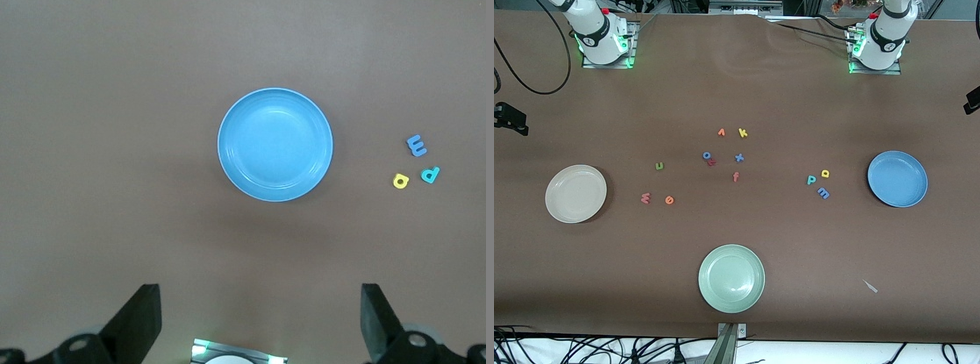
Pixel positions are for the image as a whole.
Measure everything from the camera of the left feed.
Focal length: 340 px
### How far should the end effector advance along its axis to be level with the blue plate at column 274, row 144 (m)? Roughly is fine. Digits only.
0.44

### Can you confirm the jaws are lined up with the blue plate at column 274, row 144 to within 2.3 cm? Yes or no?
No

